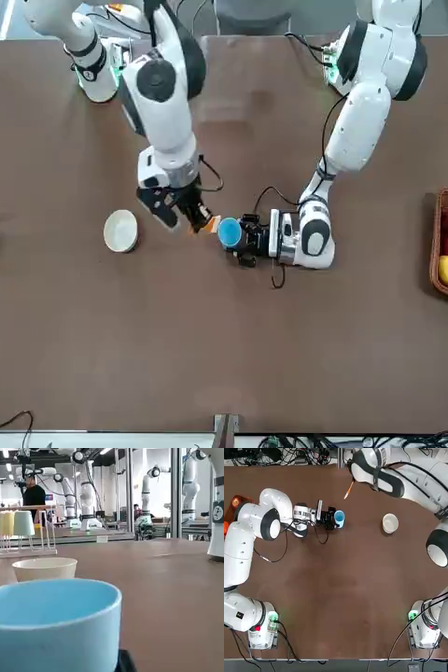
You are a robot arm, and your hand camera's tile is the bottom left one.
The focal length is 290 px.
The straight-line distance between pixel x=79, y=606 and the blue cup at x=41, y=657 is 6.3 centimeters.
Straight-line distance, pixel x=92, y=588 to pixel x=129, y=663: 4.5 centimeters.
The distance from the camera to the blue cup at x=41, y=657 comes out to 9.9 centimeters.
The depth of pixel x=92, y=588 is 15.7 centimeters.
Along the optical axis, pixel x=210, y=662 is offset behind pixel x=79, y=606 by 9.4 centimeters.
The image puts pixel x=114, y=635 at a depth of 12.0 centimeters.
In the real scene, pixel x=114, y=635 and pixel x=210, y=662 are separated by 16.8 centimeters, point to point.
Seen from the camera, pixel x=54, y=549 lies at a depth of 111.3 centimeters.
